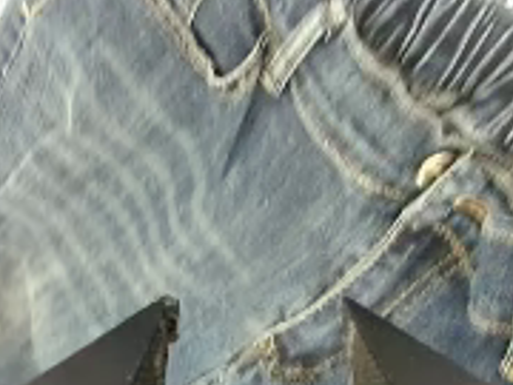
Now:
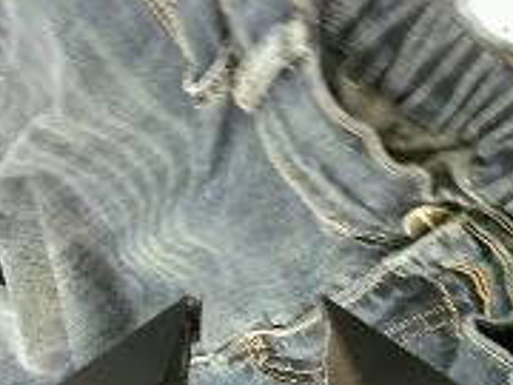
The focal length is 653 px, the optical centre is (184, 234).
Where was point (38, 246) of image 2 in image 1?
[0, 276]
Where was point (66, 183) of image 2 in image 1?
[50, 223]
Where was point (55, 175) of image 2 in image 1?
[39, 214]
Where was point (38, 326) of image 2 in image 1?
out of view
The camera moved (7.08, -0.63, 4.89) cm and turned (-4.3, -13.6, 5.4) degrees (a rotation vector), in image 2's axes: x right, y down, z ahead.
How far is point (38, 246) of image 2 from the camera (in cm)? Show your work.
Match in image 1: (0, 276)
Lens distortion: small
With the camera's turn undone = (0, 276) rotated by (4.3, 13.6, -5.4) degrees = (162, 235)
Parallax in x = 162 - 38 = 124 px
Pixels from centre = 162 - 184 = -22 px
Depth = (focal length * move right - pixels from centre * move ahead) / parallax = (653 * 7.08 - (-22) * 4.89) / 124 = (4623.24 - (-107.58)) / 124 = 4730.82 / 124 = 38.2 cm
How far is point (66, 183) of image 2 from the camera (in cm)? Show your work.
Match in image 1: (50, 223)
Lens distortion: small
With the camera's turn undone = (50, 223) rotated by (4.3, 13.6, -5.4) degrees = (204, 180)
Parallax in x = 204 - 66 = 138 px
Pixels from centre = 204 - 184 = 20 px
Depth = (focal length * move right - pixels from centre * move ahead) / parallax = (653 * 7.08 - 20 * 4.89) / 138 = (4623.24 - 97.8) / 138 = 4525.44 / 138 = 32.8 cm
